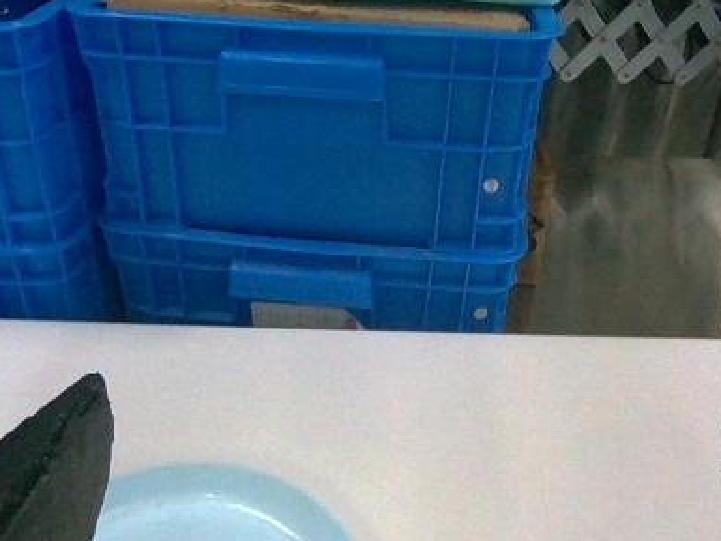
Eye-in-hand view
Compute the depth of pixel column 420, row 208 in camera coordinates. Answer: About 20.7 inches from the camera.
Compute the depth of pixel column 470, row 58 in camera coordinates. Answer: About 18.3 inches from the camera.
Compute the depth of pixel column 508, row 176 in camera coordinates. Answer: About 20.2 inches from the camera.
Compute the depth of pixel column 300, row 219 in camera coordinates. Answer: About 21.1 inches from the camera.
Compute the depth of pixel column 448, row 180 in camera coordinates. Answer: About 20.2 inches from the camera.
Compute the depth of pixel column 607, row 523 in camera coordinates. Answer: About 16.0 inches from the camera.
